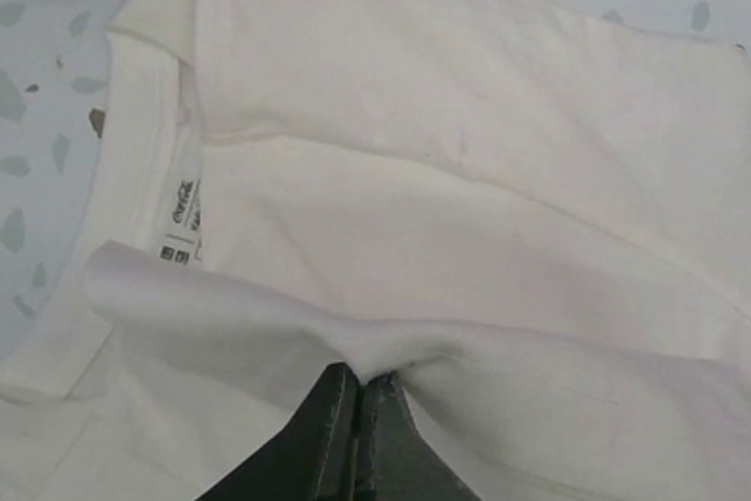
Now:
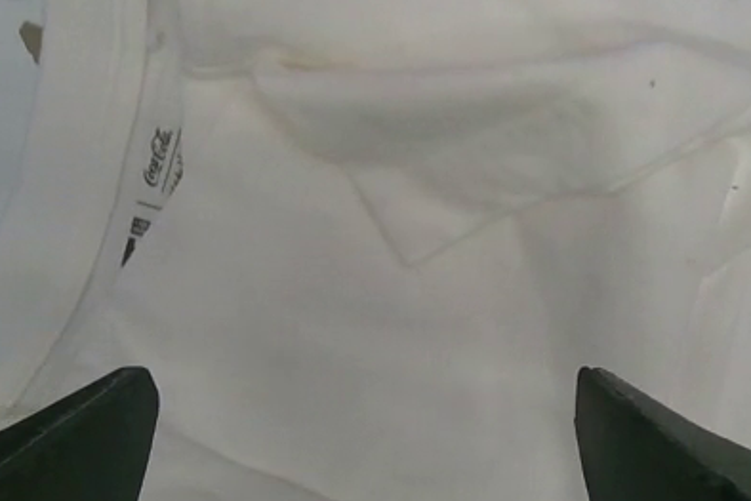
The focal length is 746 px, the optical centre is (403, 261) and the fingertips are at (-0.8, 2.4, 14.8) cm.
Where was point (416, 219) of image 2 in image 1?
[374, 238]
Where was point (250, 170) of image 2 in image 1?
[249, 208]
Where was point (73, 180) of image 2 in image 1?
[121, 220]
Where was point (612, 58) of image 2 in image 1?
[520, 114]
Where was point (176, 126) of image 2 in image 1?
[196, 178]
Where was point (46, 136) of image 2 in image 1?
[103, 189]
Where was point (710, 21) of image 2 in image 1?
[600, 85]
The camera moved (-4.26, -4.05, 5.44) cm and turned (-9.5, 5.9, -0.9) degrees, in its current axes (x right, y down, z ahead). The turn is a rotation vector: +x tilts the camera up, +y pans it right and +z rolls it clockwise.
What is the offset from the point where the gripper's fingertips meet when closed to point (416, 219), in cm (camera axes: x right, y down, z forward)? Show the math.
In image 1: (374, 238)
Lens distortion: small
With the camera's turn undone = (374, 238) rotated by (9.5, -5.9, 0.9) degrees = (296, 110)
Parallax in x = 296 − 416 = -120 px
Pixels from centre = 296 − 403 = -107 px
Depth = (focal length × move right − pixels from centre × move ahead) / parallax = (746 × (-4.26) − (-107) × 5.44) / (-120) = (-3177.96 − (-582.08)) / (-120) = -2595.88 / (-120) = 21.6 cm
Right of the camera = (x − centre x) × depth / focal length = (416 − 403) × 21.6 / 746 = 0.4 cm
Down from the camera = (y − centre y) × depth / focal length = (219 − 261) × 21.6 / 746 = -1.2 cm
Offset = (right, down, depth) − fingertips = (0.4, -1.2, 21.6) − (-0.8, 2.4, 14.8) = (1.2, -3.6, 6.8) cm
Between the fingers? no
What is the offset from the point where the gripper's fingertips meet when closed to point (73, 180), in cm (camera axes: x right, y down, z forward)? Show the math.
In image 1: (121, 220)
Lens distortion: small
With the camera's turn undone = (121, 220) rotated by (9.5, -5.9, 0.9) degrees = (23, 83)
Parallax in y = 83 − 180 = -97 px
Pixels from centre = 83 − 261 = -178 px
Depth = (focal length × move down − pixels from centre × move ahead) / parallax = (746 × (-4.05) − (-178) × 5.44) / (-97) = (-3021.3 − (-968.32)) / (-97) = -2052.98 / (-97) = 21.2 cm
Right of the camera = (x − centre x) × depth / focal length = (73 − 403) × 21.2 / 746 = -9.4 cm
Down from the camera = (y − centre y) × depth / focal length = (180 − 261) × 21.2 / 746 = -2.3 cm
Offset = (right, down, depth) − fingertips = (-9.4, -2.3, 21.2) − (-0.8, 2.4, 14.8) = (-8.6, -4.7, 6.4) cm
Between the fingers? no
